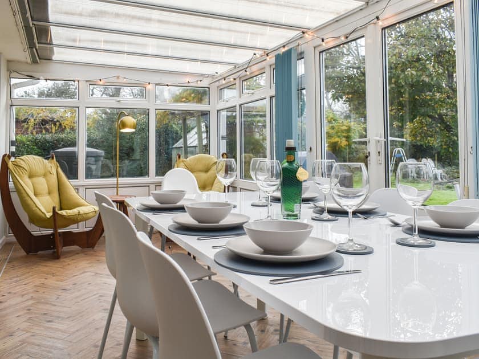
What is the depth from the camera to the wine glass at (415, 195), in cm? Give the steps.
Edge pixels: (414, 161), (415, 247)
True size across the line of sight ≈ 24.5 cm
Size in pixels = sqrt((415 - 414)^2 + (247 - 161)^2) = 86 px
Focal length ≈ 380 px
Depth = focal length * true size / size in pixels = 380 * 24.5 / 86 = 108.3 cm
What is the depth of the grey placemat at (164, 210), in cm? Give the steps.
Edge pixels: (136, 208), (184, 210)
True size across the line of sight ≈ 23.8 cm
Size in pixels = sqrt((184 - 136)^2 + (210 - 208)^2) = 48 px
Depth = focal length * true size / size in pixels = 380 * 23.8 / 48 = 188.4 cm
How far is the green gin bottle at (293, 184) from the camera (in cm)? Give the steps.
Edge pixels: (293, 140), (288, 219)
True size across the line of sight ≈ 32.9 cm
Size in pixels = sqrt((293 - 288)^2 + (219 - 140)^2) = 79 px
Depth = focal length * true size / size in pixels = 380 * 32.9 / 79 = 158.3 cm
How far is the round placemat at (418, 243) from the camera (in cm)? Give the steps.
Edge pixels: (395, 241), (435, 243)
True size across the line of sight ≈ 11.1 cm
Size in pixels = sqrt((435 - 395)^2 + (243 - 241)^2) = 40 px
Depth = focal length * true size / size in pixels = 380 * 11.1 / 40 = 105.5 cm
